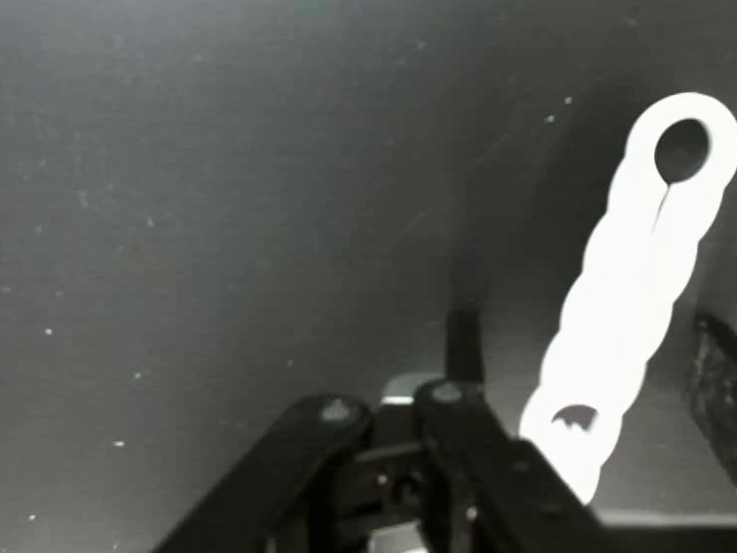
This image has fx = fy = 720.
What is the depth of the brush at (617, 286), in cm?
16.6
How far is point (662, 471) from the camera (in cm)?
19.3
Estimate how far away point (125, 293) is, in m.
0.17
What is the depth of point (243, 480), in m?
0.10
